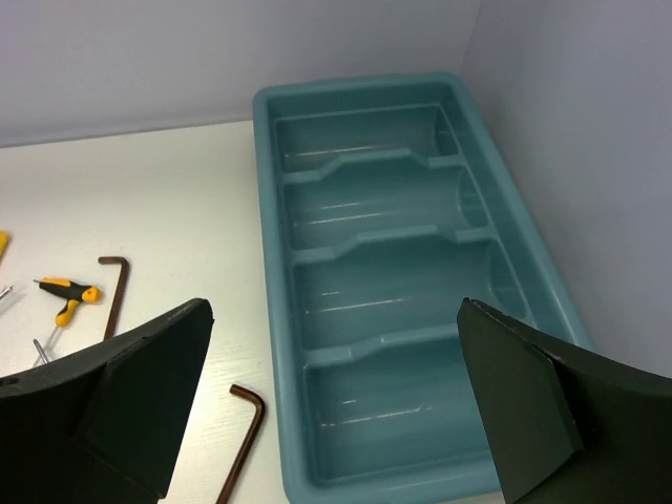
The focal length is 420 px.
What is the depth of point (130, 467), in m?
0.093
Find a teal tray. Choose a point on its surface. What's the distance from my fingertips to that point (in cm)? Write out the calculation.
Where the fingertips would meet: at (332, 308), depth ~ 14.9 cm
Teal tray: at (265, 210), depth ~ 46.3 cm
Ahead = object depth - fingertip depth = 46.3 - 14.9 = 31.4 cm
Right of the fingertips ~ -7.5 cm
Down from the fingertips ~ -6.5 cm
Straight-line distance = sqrt(ahead**2 + right**2 + down**2) = sqrt(31.4**2 + (-7.5)**2 + (-6.5)**2) = 32.9 cm
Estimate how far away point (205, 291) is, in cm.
51.0
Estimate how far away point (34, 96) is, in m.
0.592
